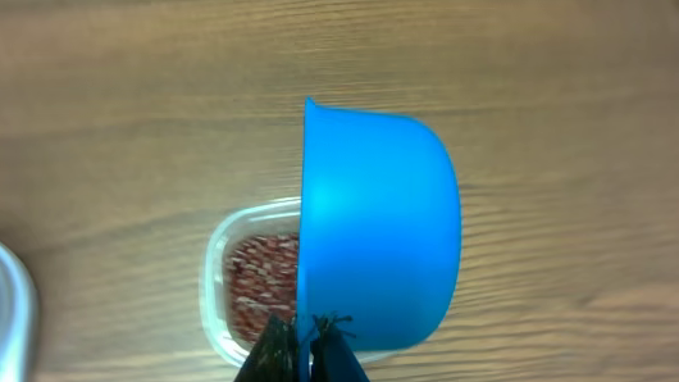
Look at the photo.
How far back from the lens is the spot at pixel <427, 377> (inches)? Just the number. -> 13.6
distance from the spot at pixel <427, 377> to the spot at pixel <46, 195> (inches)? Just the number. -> 14.5
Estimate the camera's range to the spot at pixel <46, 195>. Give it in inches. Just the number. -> 14.0
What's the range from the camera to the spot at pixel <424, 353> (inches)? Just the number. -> 13.8
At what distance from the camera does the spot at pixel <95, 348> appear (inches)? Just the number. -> 12.5
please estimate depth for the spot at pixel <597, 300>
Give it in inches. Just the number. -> 15.3
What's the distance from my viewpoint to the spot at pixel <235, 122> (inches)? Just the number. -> 16.0
